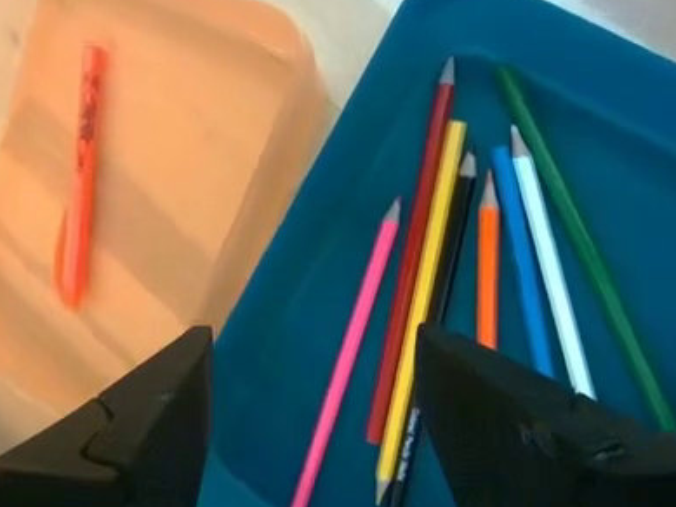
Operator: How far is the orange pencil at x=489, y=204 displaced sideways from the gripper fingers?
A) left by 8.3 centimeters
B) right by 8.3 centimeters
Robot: B
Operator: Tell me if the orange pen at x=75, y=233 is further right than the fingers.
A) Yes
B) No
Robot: B
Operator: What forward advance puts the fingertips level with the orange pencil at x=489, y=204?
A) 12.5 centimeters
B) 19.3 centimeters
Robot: A
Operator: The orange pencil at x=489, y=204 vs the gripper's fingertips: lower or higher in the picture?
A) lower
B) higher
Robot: B
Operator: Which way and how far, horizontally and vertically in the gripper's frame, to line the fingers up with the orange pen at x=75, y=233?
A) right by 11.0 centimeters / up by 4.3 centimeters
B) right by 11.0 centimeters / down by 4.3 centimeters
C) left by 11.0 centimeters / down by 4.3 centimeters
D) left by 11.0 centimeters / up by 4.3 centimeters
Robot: C
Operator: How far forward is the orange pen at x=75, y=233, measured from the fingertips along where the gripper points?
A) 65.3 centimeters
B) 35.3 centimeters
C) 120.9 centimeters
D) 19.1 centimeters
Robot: D
